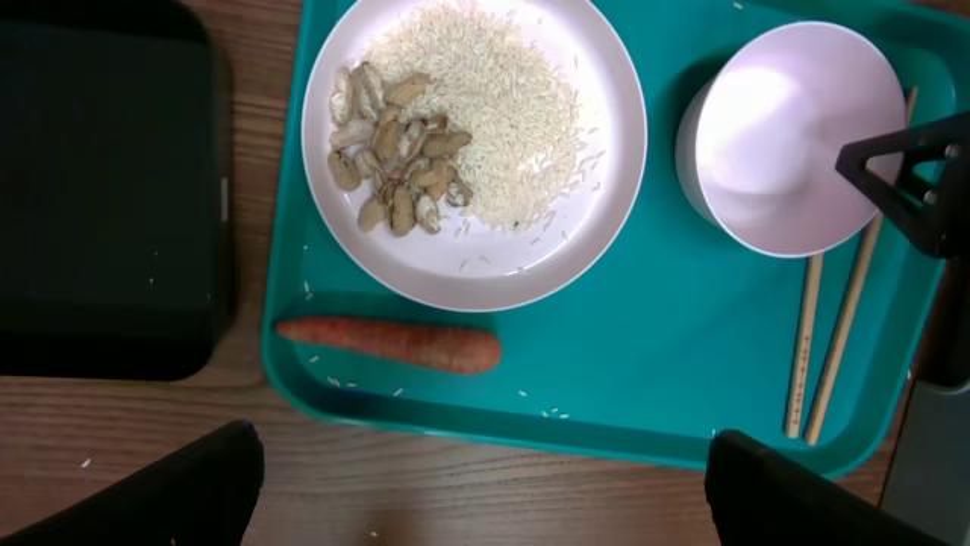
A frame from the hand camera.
Prompt: How far is the teal tray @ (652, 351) in front of your fingers, counting only the gripper's forward direction?
Response: Approximately 19.5 cm.

Prompt: Please report the left/right offset of the white plate @ (517, 270) from the gripper.
Response: Estimate: 1.8 cm right.

Prompt: left/right distance from the fingertips to the teal tray
Response: For the teal tray: 10.8 cm right.

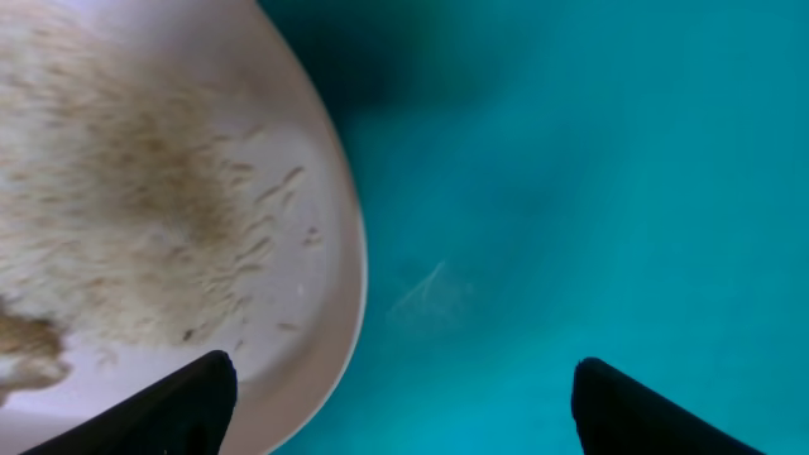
Prompt: How far is the rice @ (135, 233) in front of your fingers, counting only the gripper's forward direction?
Response: Approximately 2.9 cm.

Prompt: Please report the left/right offset of the rice @ (135, 233) from the gripper.
Response: Estimate: 7.3 cm left.

Prompt: left/right distance from the fingertips to the white plate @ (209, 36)
Response: For the white plate: 4.5 cm left.

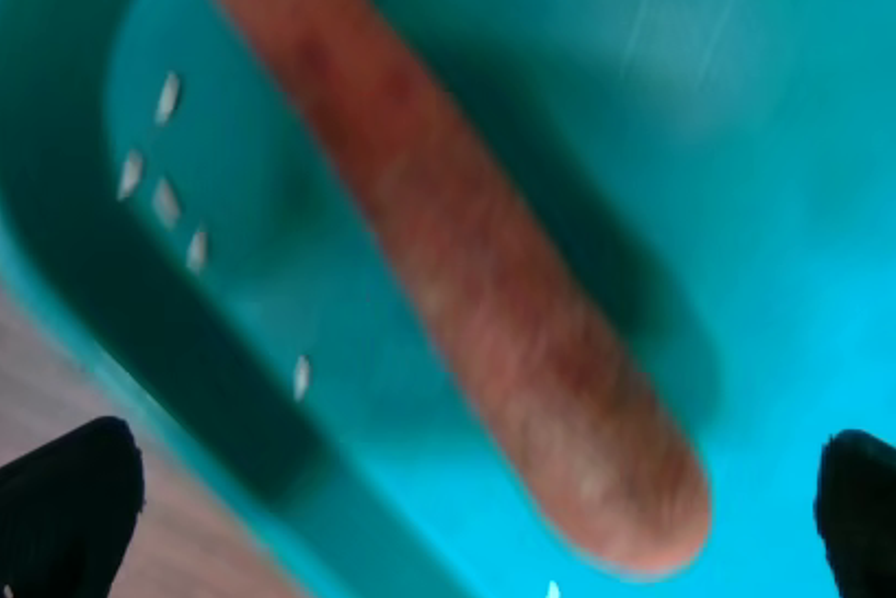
Prompt: How far is the teal tray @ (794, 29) in front of your fingers, counting only the gripper's forward direction?
Response: Approximately 4.0 cm.

Prompt: Please report the left/right offset of the teal tray from the gripper.
Response: Estimate: 4.9 cm right.

